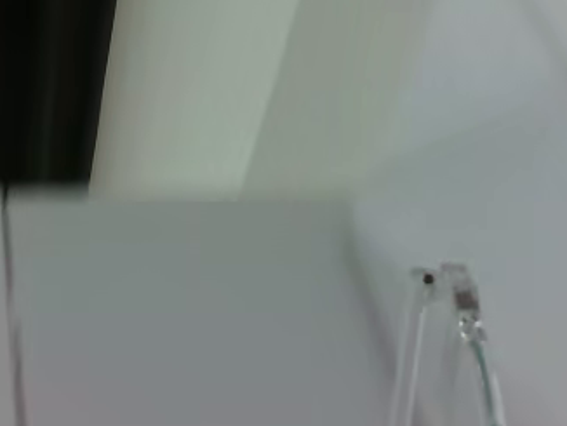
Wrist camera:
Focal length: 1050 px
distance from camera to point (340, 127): 99.9 cm
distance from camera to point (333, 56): 100.5 cm
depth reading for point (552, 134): 69.0 cm
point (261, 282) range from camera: 91.0 cm
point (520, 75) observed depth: 71.9 cm
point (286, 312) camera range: 89.1 cm
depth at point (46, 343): 82.4 cm
